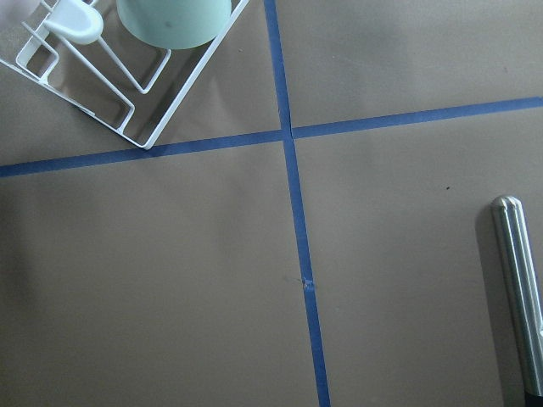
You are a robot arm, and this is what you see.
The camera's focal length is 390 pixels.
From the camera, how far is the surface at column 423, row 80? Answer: Estimated at 36 cm.
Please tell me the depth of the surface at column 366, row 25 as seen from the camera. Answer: Maybe 35 cm.
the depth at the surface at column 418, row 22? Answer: The surface at column 418, row 22 sits about 36 cm away.
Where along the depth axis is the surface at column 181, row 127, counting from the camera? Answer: Estimated at 35 cm.
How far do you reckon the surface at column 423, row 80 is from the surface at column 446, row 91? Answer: Close to 2 cm.
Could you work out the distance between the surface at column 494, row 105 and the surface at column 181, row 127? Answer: roughly 28 cm
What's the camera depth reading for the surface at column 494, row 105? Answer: Estimated at 36 cm.
